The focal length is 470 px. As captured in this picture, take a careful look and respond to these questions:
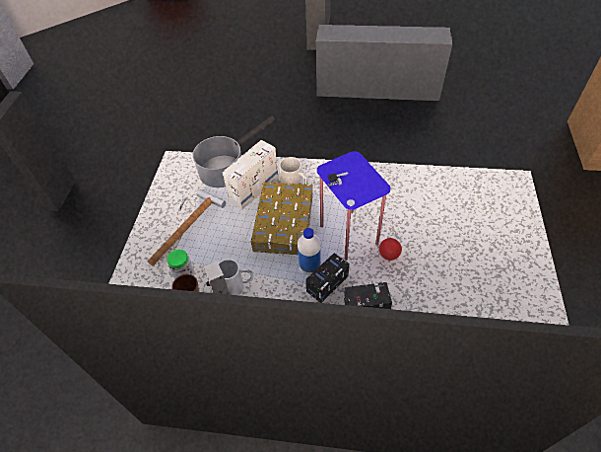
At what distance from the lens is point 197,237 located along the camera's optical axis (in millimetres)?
1536

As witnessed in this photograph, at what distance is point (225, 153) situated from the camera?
1.756 meters

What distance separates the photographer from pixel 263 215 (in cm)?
150.8

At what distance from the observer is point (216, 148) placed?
1735 mm

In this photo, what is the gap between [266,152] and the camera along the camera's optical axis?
5.103ft

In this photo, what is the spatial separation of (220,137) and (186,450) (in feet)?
3.822

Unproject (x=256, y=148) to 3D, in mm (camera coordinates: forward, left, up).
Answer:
(1569, 148, 261)

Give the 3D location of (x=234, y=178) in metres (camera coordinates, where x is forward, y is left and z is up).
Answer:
(1.488, 0.210, 0.153)

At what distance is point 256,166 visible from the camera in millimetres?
1537

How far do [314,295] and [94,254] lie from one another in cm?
142.3

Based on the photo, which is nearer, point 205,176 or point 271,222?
point 271,222

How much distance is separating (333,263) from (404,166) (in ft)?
1.791

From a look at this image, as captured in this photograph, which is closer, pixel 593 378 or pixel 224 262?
pixel 593 378

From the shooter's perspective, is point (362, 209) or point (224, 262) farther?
point (362, 209)

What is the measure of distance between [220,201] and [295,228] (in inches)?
11.80

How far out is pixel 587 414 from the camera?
3.739 ft

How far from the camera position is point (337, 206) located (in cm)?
159.3
